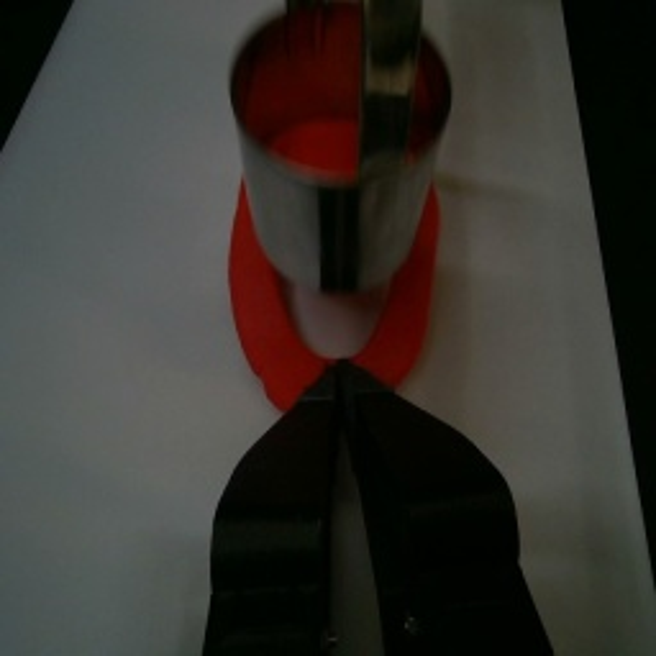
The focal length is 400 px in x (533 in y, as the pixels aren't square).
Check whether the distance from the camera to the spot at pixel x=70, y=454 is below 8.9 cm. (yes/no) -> No.
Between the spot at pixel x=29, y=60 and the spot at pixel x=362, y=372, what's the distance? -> 19.1 cm.
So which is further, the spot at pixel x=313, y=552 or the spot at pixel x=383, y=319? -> The spot at pixel x=383, y=319.
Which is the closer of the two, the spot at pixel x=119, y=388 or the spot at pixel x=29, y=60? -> The spot at pixel x=119, y=388.
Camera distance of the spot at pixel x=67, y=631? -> 12.0 cm.
